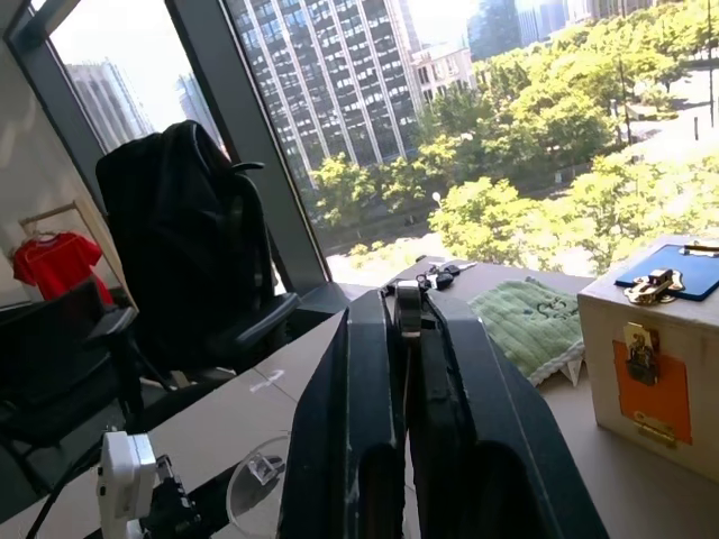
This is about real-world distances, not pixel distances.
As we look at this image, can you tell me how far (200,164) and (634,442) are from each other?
878 millimetres

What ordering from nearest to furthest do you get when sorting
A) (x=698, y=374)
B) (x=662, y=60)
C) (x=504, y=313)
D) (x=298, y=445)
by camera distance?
(x=298, y=445) < (x=698, y=374) < (x=504, y=313) < (x=662, y=60)

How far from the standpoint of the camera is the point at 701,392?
27.8cm

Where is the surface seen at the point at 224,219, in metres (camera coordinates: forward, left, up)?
(0.942, 0.277, 0.115)

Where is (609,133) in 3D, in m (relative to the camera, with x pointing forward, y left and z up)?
(0.995, -0.574, 0.318)

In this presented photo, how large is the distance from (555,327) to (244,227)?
686mm

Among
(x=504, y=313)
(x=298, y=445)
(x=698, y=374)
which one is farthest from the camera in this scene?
(x=504, y=313)

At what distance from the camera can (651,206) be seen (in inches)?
39.33

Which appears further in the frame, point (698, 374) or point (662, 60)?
point (662, 60)

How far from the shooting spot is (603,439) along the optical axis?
0.352 metres

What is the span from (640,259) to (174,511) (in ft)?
1.202

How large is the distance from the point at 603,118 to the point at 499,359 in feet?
3.682

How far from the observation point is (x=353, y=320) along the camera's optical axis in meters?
0.082

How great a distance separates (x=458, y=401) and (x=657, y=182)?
1.136m

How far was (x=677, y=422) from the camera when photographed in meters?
0.298

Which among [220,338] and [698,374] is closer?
[698,374]

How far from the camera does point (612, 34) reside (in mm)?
905

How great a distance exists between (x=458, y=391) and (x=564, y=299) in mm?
461

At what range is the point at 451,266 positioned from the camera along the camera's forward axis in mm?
711

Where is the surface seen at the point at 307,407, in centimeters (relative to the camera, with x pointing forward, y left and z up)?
(6.7, 0.7, -2.0)

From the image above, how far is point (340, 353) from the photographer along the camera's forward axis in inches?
2.91

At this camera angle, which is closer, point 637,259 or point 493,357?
point 493,357

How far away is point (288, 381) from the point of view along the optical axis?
60.3 centimetres
